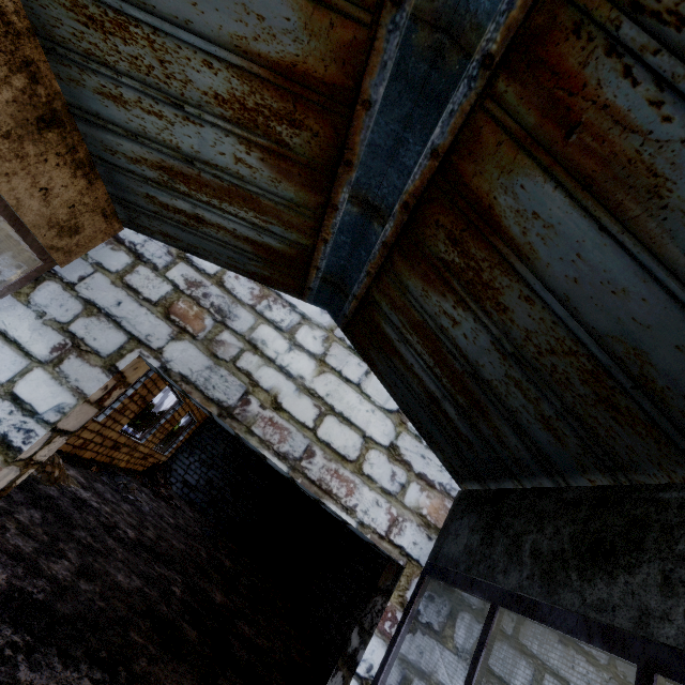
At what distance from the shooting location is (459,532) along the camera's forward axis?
2293mm

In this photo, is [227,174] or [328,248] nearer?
[227,174]

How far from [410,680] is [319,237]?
284cm

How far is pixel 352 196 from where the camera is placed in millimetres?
1911

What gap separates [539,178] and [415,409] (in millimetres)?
1799

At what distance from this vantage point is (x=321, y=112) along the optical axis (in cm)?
157

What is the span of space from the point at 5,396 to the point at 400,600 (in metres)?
2.88

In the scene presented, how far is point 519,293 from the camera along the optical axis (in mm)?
1472

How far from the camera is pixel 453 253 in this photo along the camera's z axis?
64.7 inches

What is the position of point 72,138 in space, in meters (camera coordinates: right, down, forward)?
(-1.64, -1.23, 2.07)

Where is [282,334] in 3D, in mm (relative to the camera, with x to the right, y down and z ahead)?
(-498, -66, 2822)

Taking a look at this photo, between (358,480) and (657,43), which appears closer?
(657,43)

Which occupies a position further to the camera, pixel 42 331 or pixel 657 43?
pixel 42 331

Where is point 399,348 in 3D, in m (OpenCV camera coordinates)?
(0.40, 0.04, 2.39)

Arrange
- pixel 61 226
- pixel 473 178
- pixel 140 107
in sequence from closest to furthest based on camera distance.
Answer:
pixel 473 178 < pixel 140 107 < pixel 61 226

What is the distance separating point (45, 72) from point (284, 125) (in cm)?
129

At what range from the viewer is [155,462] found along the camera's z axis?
55.3ft

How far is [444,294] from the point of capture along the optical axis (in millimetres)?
1816

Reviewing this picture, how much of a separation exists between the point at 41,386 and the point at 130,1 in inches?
86.2

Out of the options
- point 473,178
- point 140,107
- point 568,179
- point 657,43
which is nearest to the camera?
point 657,43

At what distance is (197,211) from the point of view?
7.90ft

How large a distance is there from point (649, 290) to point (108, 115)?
270 cm

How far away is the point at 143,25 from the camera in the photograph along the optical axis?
1.48 meters
